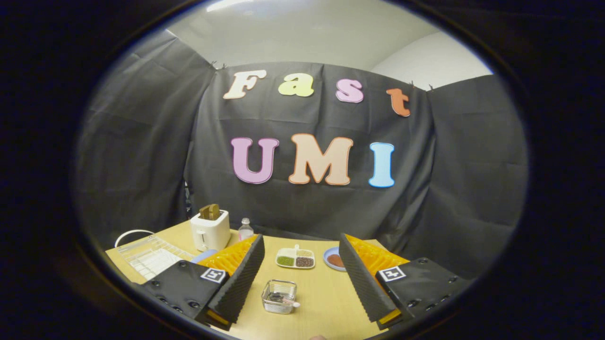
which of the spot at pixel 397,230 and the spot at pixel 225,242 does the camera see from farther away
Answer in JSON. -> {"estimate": "spot at pixel 397,230"}
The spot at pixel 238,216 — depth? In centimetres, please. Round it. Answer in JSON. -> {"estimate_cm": 86}
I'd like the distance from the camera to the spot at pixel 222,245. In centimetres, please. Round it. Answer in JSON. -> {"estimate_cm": 50}
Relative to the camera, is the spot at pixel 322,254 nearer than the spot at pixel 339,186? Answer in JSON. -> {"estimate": true}
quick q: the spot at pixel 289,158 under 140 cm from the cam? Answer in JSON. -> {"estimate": true}
